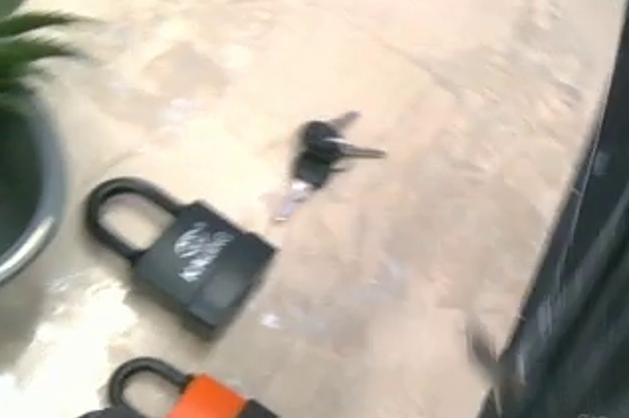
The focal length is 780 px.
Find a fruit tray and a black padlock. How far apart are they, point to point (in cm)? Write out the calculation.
Fruit tray: pixel (4, 161), depth ~ 33.7 cm
Black padlock: pixel (207, 264), depth ~ 36.1 cm
Offset in the image plane ~ 9.5 cm
Depth offset = 36.1 - 33.7 = 2.4 cm
Total distance = sqrt(offset in the image plane**2 + depth offset**2) = sqrt(9.5**2 + 2.4**2) = 9.8 cm
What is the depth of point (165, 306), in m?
0.362
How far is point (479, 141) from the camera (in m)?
0.510
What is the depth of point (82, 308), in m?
0.355
